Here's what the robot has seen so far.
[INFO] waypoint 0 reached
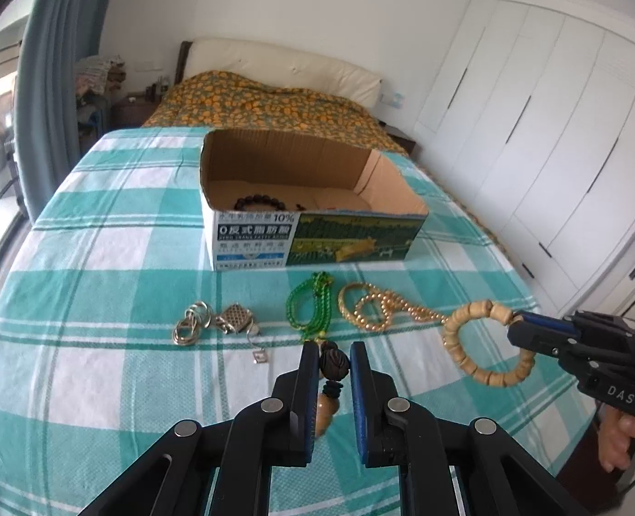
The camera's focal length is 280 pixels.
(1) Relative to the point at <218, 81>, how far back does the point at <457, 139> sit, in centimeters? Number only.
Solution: 58.9
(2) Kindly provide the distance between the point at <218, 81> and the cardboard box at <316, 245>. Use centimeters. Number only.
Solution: 195.8
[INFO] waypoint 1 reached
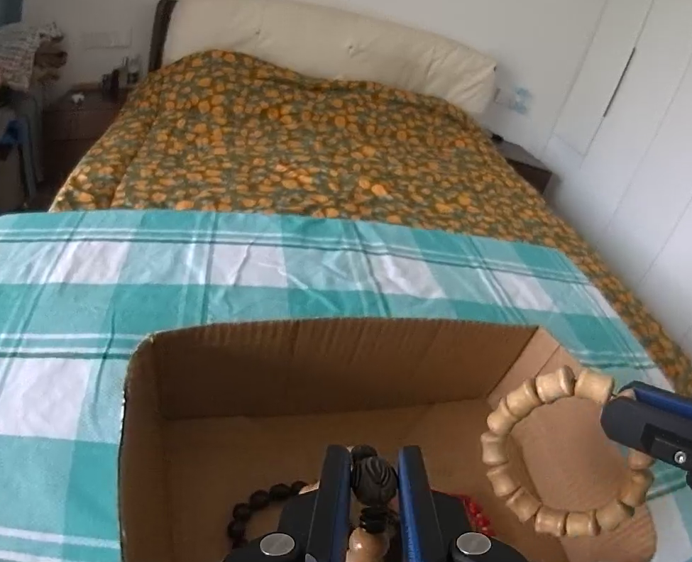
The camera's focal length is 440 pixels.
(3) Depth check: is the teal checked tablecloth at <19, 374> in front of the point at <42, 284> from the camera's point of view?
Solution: yes
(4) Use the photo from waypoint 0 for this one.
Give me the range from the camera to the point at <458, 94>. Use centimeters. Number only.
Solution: 214.5
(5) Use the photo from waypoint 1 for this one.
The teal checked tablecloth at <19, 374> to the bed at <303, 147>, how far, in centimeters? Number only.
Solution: 139.7
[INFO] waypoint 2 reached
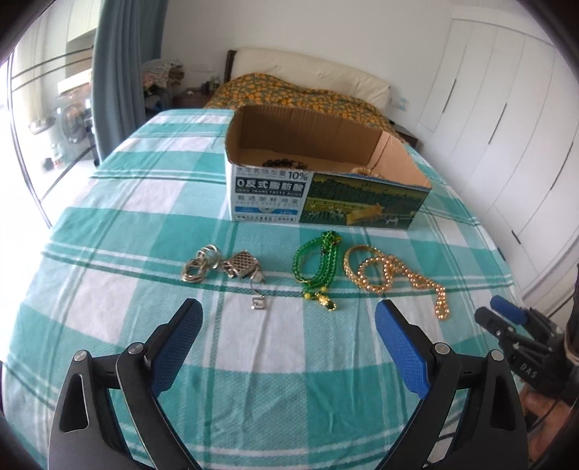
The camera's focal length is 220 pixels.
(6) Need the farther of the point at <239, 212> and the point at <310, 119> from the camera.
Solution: point at <310, 119>
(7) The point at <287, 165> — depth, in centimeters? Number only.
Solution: 36.9
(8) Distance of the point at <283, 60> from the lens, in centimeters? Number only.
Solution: 165.3
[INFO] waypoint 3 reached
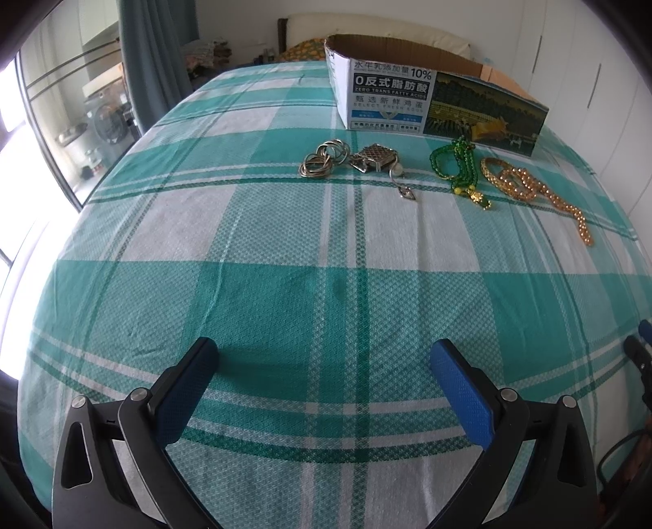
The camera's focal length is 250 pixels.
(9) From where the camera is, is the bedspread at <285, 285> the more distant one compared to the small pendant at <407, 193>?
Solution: no
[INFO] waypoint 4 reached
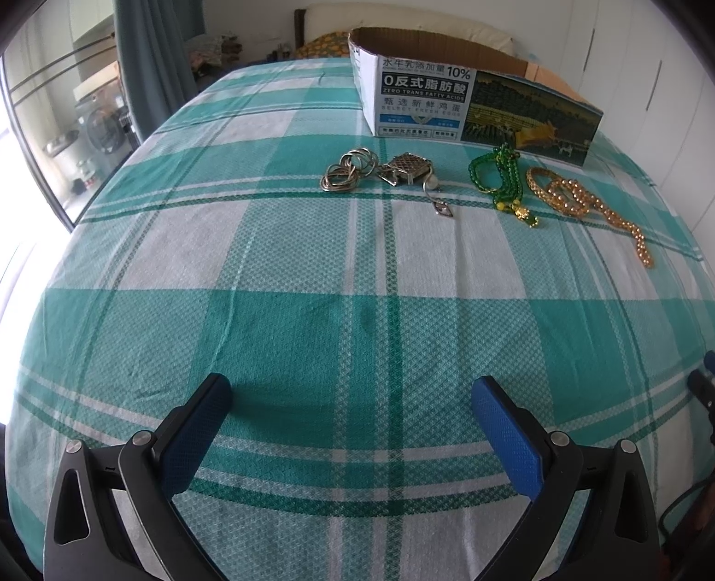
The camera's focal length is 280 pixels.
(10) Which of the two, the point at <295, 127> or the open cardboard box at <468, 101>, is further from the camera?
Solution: point at <295, 127>
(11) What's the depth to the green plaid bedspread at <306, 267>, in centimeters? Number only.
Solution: 14.7
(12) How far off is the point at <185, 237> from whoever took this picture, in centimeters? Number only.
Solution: 15.9
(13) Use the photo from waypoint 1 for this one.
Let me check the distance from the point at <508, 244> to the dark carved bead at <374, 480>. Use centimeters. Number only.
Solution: 60.6
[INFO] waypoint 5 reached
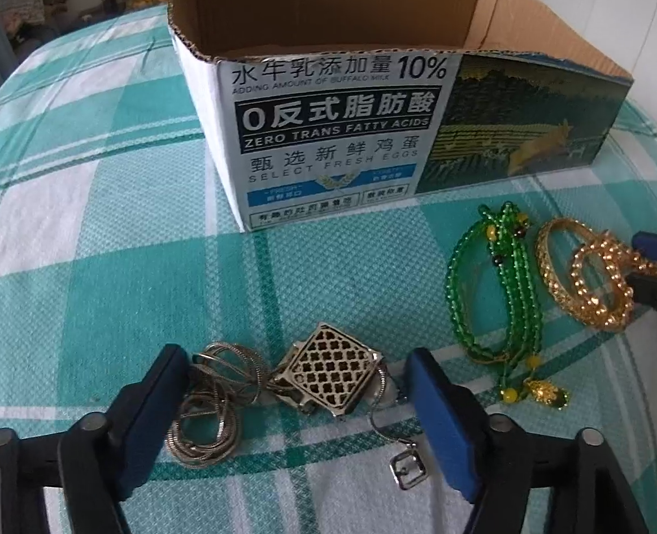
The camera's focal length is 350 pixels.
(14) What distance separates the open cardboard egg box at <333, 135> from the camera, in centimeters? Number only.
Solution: 12.1
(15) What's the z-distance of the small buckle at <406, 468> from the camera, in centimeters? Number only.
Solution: 10.3
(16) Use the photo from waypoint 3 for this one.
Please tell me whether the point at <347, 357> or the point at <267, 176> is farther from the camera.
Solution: point at <267, 176>
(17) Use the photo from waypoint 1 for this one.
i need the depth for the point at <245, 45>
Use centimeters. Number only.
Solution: 179.4
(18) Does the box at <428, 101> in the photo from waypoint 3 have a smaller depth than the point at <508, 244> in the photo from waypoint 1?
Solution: yes
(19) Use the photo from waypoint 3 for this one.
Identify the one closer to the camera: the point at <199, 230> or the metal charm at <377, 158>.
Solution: point at <199, 230>
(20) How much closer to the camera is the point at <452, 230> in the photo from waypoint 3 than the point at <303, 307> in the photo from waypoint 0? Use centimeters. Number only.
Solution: 14.4
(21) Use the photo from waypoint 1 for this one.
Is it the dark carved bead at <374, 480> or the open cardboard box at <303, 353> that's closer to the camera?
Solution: dark carved bead
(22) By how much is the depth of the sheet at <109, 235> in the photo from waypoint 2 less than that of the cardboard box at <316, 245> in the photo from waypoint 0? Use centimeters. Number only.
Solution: 11.2
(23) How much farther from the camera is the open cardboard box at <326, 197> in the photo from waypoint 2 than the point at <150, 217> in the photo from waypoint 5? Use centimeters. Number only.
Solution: 10.8
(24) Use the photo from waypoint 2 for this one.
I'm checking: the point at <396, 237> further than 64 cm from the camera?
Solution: no
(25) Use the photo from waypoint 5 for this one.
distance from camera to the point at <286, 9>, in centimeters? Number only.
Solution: 22.9
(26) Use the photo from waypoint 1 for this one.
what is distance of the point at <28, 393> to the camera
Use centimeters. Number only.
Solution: 26.7
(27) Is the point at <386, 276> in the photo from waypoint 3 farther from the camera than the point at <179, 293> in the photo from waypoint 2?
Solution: no
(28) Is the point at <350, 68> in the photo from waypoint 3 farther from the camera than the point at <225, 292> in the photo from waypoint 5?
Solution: yes
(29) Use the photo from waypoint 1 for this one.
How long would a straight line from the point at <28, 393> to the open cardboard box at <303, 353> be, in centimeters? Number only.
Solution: 22.4
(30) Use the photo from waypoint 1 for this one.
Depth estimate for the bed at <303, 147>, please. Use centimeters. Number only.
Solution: 155.5
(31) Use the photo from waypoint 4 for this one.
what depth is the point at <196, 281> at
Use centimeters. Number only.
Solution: 13.9
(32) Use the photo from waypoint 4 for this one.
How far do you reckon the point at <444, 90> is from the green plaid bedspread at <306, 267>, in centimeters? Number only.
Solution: 19.8
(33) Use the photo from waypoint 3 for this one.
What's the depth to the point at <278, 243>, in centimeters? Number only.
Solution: 14.8
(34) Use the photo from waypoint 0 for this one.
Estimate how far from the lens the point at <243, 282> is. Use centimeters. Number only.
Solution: 30.3
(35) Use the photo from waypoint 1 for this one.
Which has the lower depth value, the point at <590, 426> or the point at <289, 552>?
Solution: point at <289, 552>
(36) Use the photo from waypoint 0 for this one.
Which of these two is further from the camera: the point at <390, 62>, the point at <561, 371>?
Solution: point at <390, 62>
